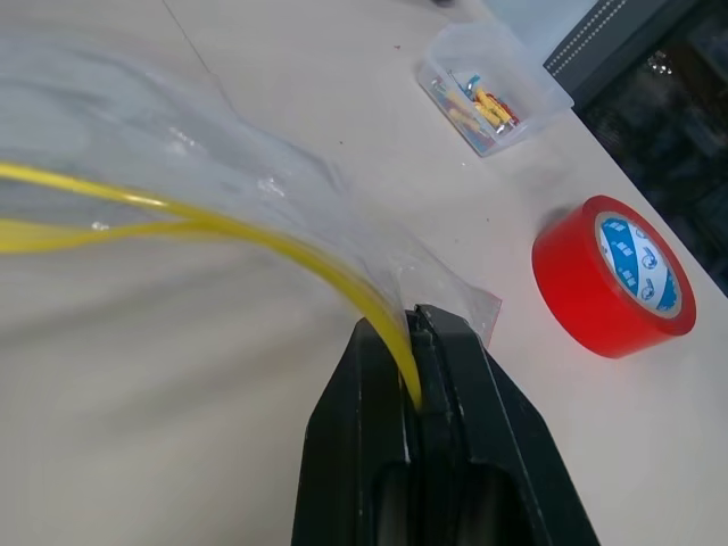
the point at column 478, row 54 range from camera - 15.8 inches
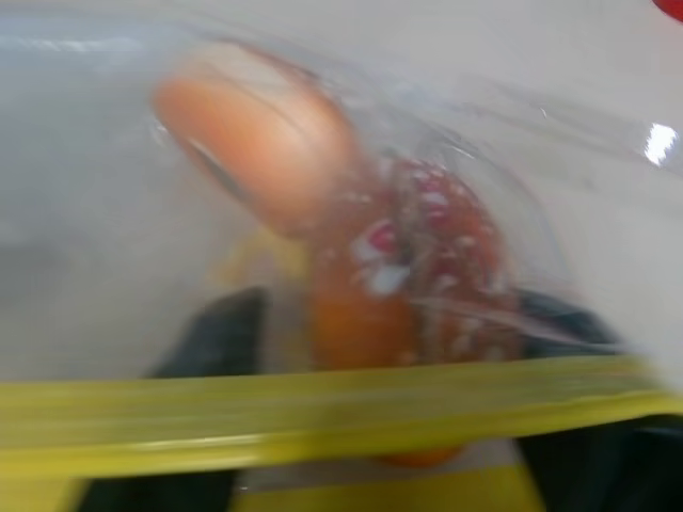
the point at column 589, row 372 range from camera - 2.7 inches
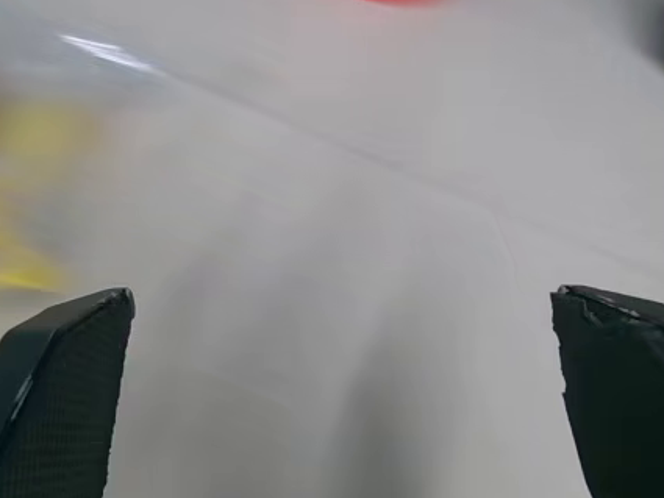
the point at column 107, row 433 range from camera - 3.4 inches
